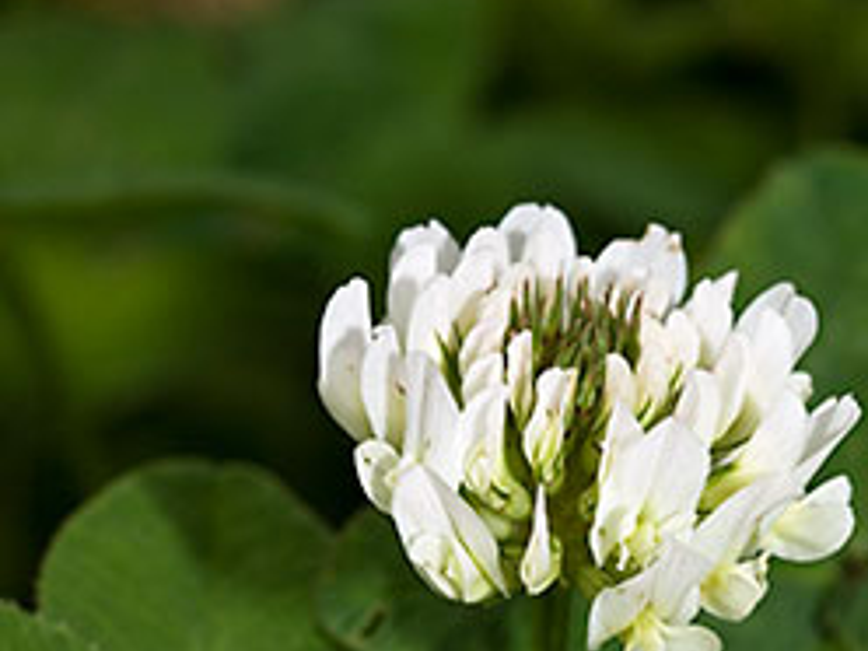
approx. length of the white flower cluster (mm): 20
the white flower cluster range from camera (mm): 126
